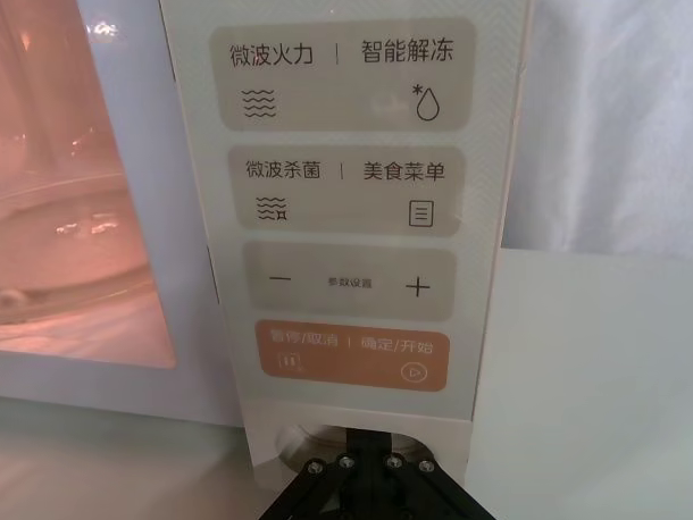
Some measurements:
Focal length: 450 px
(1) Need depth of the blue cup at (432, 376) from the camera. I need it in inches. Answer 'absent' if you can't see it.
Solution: absent
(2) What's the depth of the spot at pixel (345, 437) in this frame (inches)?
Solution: roughly 6.3 inches
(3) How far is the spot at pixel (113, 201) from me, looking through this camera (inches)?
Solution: roughly 13.9 inches
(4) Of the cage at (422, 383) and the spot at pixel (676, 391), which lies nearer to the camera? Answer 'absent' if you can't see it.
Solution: absent
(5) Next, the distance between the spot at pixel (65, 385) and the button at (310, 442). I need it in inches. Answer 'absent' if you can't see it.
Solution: roughly 5.2 inches
